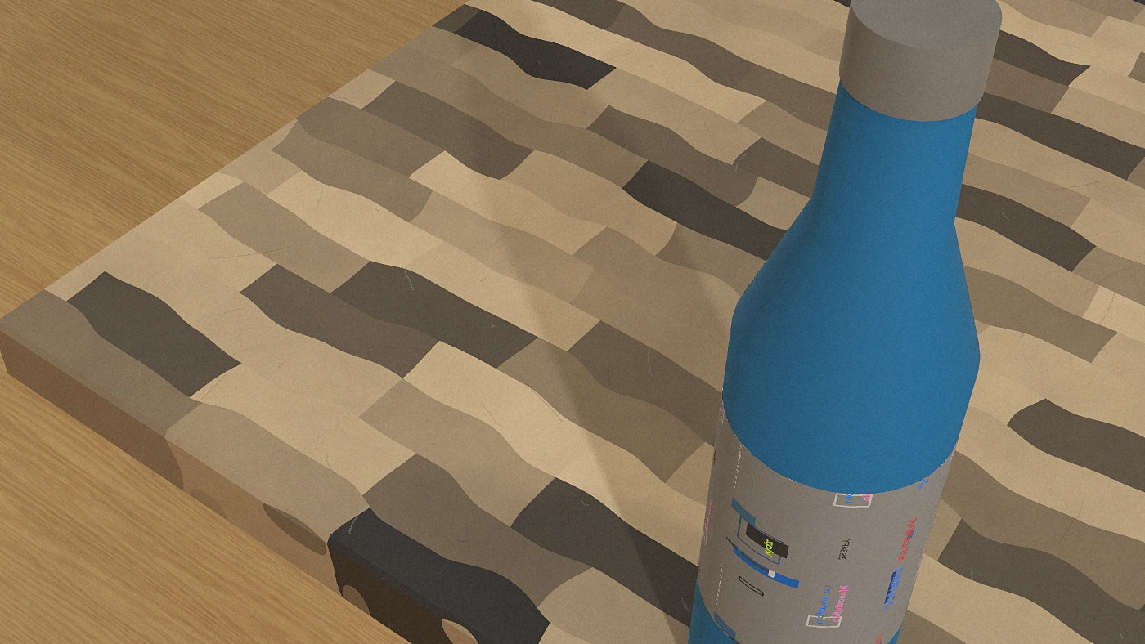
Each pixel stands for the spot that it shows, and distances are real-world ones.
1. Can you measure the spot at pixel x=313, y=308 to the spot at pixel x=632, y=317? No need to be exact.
Around 12 centimeters.
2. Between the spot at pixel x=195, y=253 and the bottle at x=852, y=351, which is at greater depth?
The spot at pixel x=195, y=253.
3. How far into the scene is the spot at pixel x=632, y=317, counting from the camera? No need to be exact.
Around 57 centimeters.
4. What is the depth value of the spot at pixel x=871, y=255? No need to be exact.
Around 33 centimeters.
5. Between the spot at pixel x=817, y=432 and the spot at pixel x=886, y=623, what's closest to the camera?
The spot at pixel x=817, y=432.
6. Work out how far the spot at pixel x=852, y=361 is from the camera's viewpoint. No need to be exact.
Around 34 centimeters.
